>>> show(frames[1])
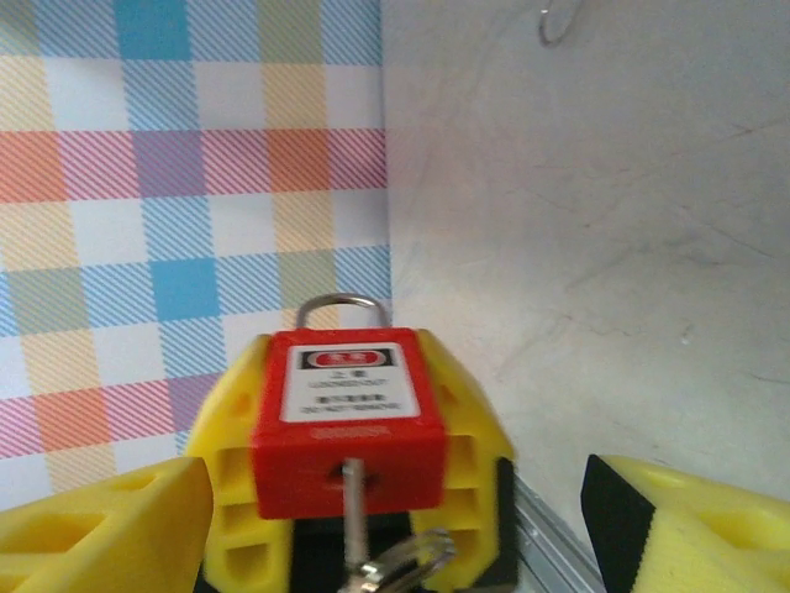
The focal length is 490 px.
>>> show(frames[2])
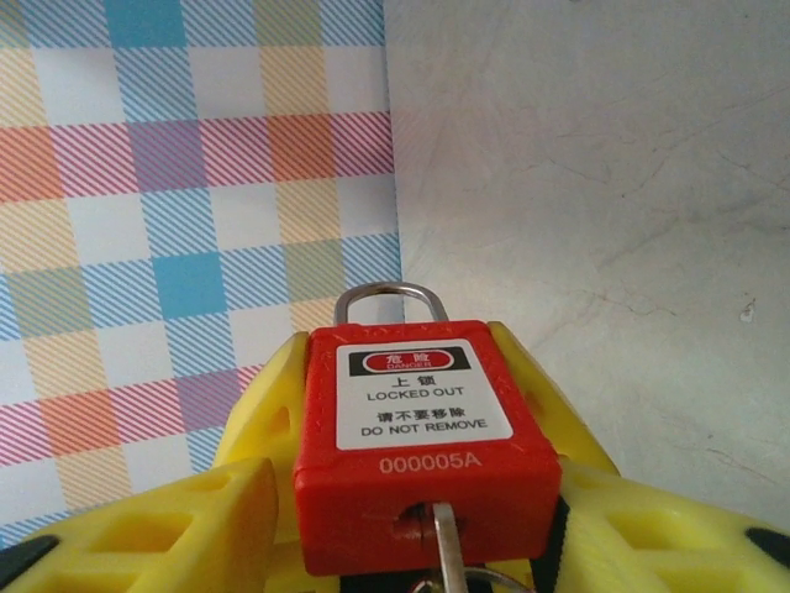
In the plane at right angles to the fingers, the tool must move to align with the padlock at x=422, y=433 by 0 cm to the right and 2 cm up.
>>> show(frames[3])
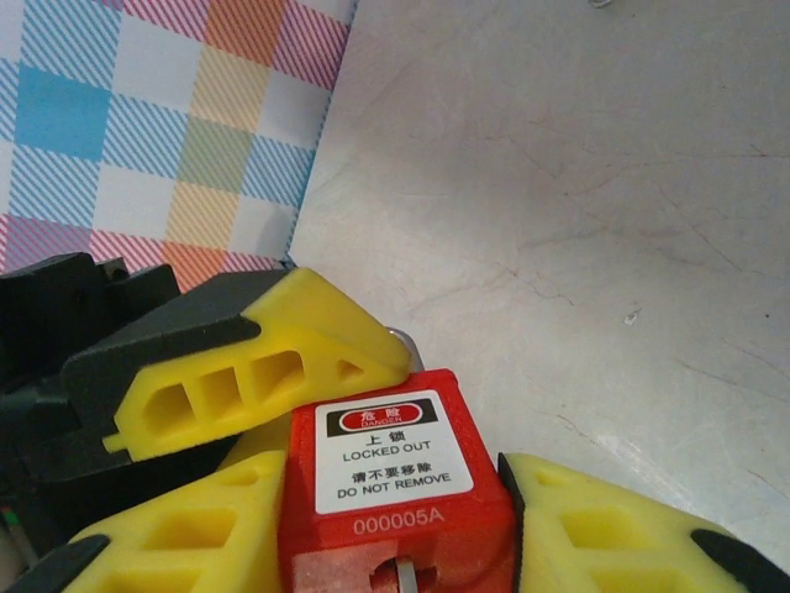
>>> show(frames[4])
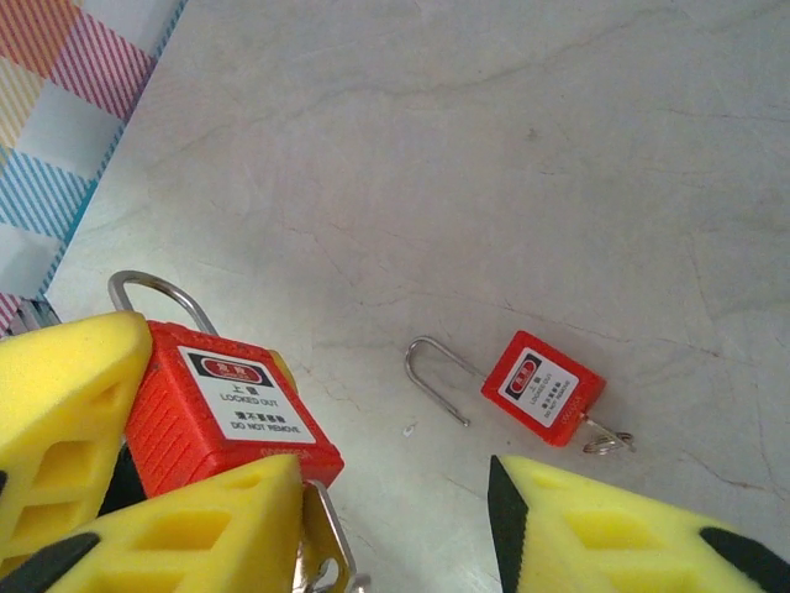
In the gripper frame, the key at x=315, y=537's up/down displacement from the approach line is 1 cm down.
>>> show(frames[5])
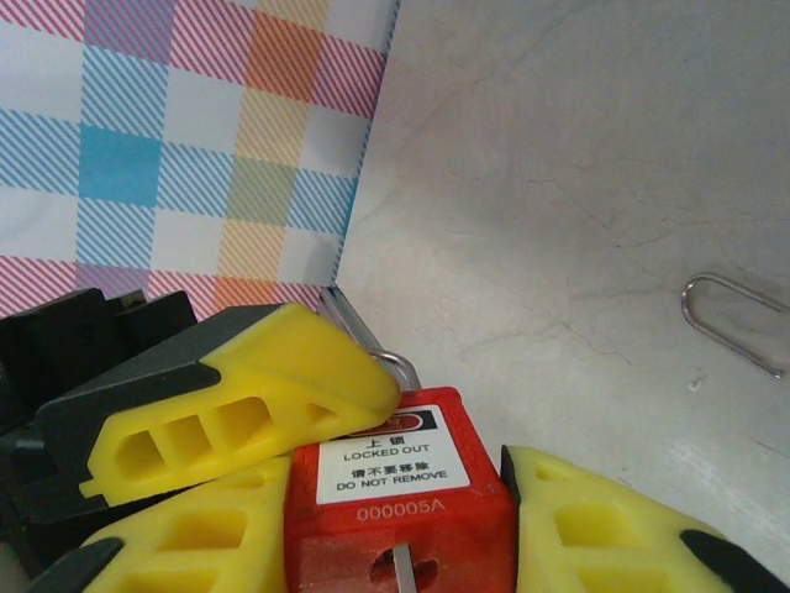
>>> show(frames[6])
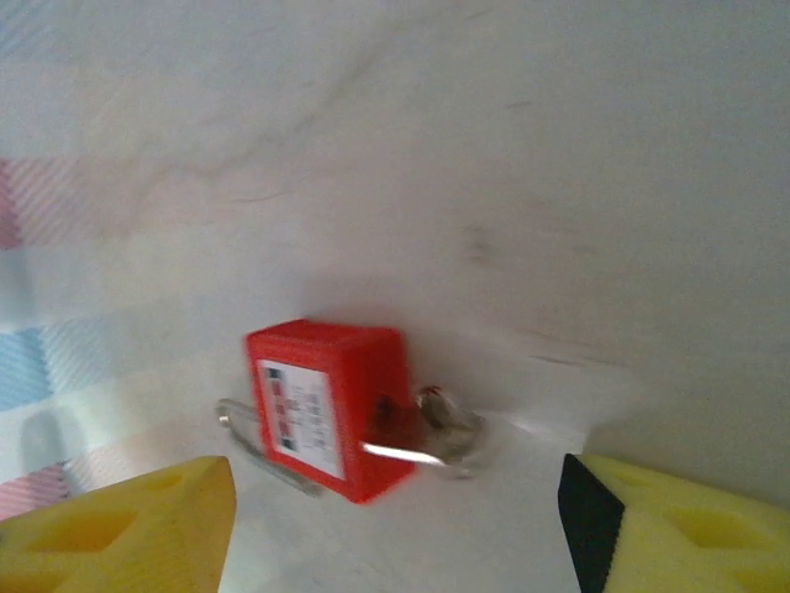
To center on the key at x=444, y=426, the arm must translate right.
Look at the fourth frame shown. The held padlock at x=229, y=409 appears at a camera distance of 10 cm.
